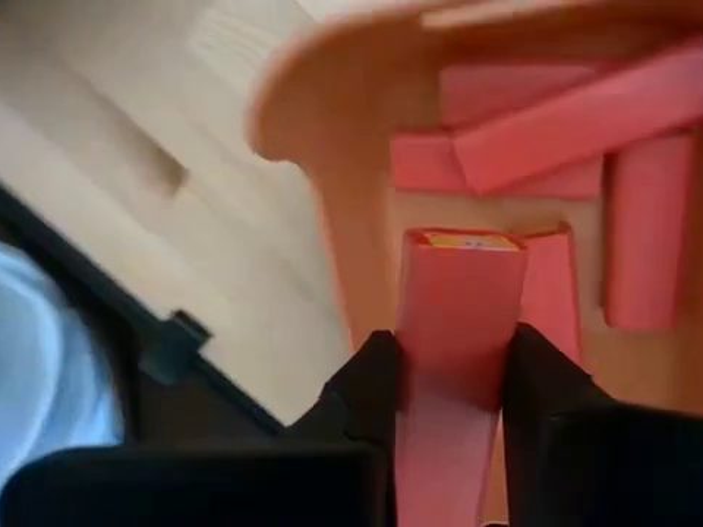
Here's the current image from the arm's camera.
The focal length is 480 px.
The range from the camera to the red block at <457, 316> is 0.09 meters.
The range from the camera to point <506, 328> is 0.09 meters.
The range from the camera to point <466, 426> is 0.10 meters.
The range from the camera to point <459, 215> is 0.20 meters.
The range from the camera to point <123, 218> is 0.26 meters.
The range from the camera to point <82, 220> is 0.27 meters.
